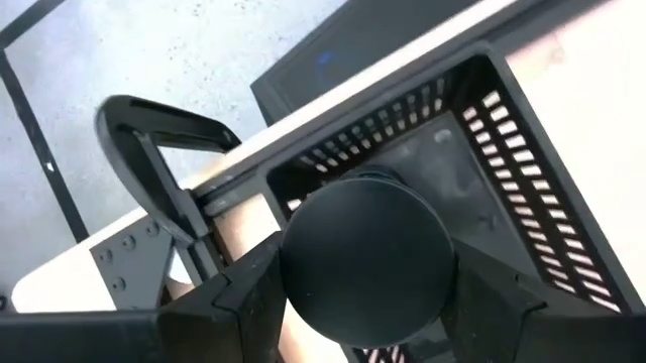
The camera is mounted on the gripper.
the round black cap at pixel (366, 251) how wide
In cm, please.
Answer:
Something like 4.5 centimeters.
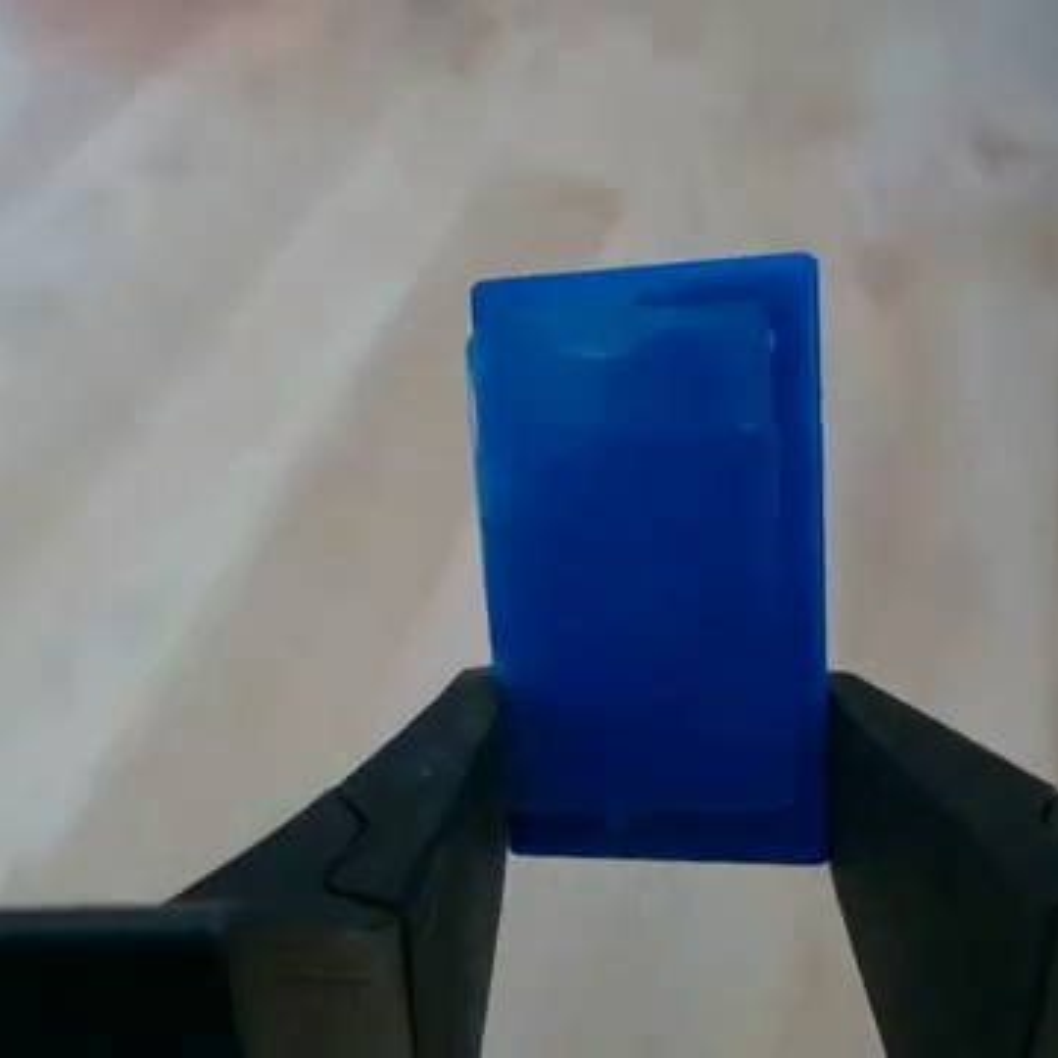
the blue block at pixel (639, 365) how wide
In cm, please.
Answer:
Something like 3.3 centimeters.
